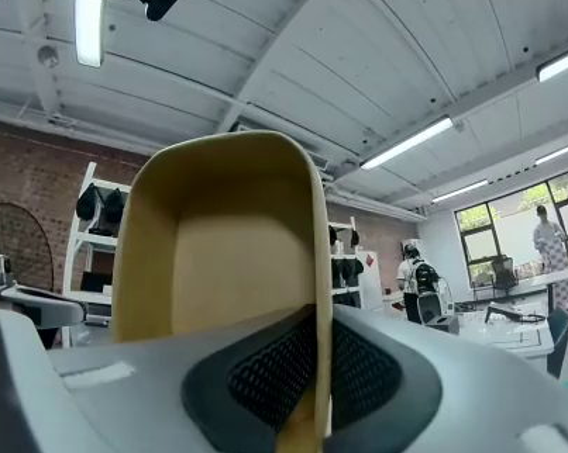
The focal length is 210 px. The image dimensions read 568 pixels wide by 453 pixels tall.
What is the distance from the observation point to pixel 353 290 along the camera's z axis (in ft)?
8.375

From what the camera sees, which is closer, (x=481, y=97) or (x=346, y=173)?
(x=481, y=97)

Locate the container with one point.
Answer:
(220, 249)

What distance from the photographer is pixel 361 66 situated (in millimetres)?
1497

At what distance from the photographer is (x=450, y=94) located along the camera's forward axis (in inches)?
63.17

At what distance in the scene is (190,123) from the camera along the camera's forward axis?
2296 millimetres

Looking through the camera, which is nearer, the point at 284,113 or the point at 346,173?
the point at 284,113

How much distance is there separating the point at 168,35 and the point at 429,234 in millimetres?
6060

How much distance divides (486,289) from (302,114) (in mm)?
5398

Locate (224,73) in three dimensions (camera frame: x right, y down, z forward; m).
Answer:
(-0.584, -1.347, 1.647)

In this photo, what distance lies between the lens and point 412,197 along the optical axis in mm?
4031

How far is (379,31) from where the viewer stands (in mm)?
1149

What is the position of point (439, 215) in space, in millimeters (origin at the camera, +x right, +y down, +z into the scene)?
(3905, -195, 4523)

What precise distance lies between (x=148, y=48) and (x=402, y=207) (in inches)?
210.50

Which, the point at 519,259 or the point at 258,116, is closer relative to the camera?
the point at 258,116

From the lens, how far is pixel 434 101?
1746 mm

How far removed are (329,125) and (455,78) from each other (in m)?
1.518

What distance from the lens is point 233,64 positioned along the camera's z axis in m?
1.547
